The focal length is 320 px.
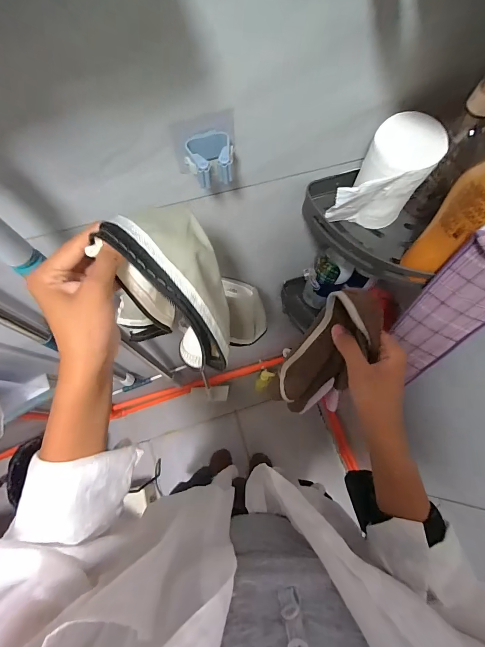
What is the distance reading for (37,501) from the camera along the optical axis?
292 mm

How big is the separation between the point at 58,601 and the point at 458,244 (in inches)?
19.84

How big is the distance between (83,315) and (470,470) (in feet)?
2.302

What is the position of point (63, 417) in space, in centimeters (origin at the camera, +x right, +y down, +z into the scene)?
(-14.9, 7.9, 26.7)

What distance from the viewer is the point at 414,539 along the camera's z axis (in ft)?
1.030

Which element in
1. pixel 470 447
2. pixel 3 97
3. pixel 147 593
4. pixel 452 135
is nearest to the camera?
pixel 147 593

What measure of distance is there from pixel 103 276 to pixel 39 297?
0.054 meters

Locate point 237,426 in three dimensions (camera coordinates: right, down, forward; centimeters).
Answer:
(-2.4, 46.8, 145.2)

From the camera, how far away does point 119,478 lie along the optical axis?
0.328 m

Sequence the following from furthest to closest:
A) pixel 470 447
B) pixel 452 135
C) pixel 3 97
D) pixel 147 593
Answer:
pixel 470 447 > pixel 452 135 > pixel 3 97 > pixel 147 593

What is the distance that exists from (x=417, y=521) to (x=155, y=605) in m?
0.254

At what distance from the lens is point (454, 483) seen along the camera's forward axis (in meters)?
0.629

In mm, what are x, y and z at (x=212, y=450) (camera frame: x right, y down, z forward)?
(-136, 574, 1451)

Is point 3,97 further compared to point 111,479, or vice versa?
point 111,479

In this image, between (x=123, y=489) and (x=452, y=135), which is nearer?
(x=123, y=489)

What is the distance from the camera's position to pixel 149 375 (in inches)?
41.64

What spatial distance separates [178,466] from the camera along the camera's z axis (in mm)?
1424

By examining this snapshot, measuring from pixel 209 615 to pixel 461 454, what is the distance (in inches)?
23.87

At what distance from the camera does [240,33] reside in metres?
0.302

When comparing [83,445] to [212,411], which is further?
[212,411]

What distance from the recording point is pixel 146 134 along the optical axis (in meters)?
0.325

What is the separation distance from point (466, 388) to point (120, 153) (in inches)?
24.85

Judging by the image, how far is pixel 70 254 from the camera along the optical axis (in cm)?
26.4
